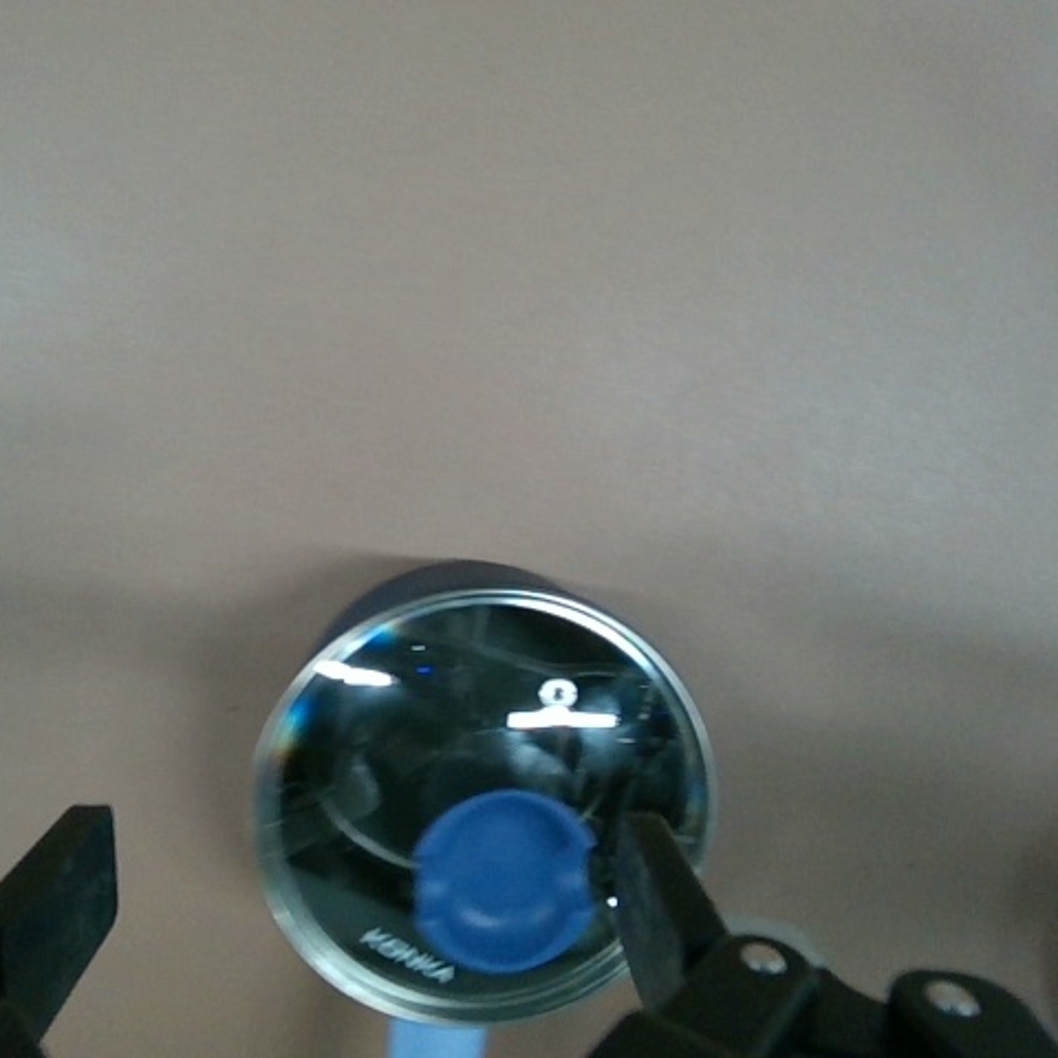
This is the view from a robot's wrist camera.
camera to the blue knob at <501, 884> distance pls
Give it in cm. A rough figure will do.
27 centimetres
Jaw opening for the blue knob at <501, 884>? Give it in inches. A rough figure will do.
2 inches
